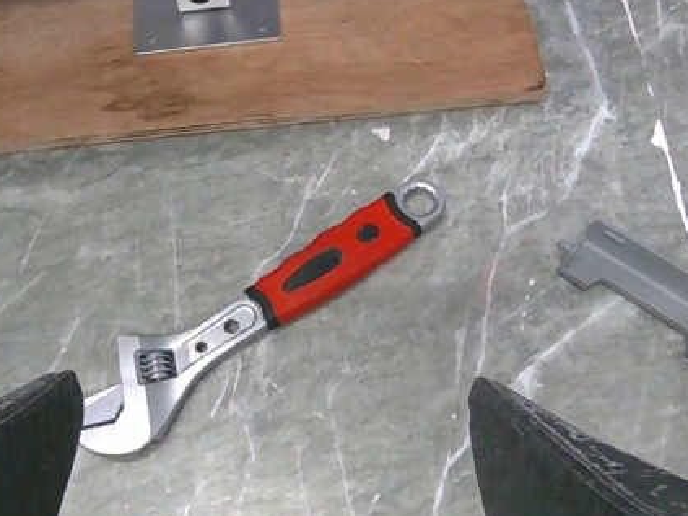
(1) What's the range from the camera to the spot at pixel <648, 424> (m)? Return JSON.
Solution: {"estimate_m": 0.388}
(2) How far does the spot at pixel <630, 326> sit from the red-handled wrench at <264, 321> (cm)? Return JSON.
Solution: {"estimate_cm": 21.1}
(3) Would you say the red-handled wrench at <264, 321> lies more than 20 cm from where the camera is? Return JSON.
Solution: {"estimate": true}
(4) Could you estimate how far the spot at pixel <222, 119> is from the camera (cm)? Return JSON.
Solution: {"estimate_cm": 45.9}
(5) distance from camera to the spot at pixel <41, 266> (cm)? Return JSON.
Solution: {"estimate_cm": 42.4}
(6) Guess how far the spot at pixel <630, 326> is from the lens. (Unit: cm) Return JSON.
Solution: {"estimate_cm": 41.3}
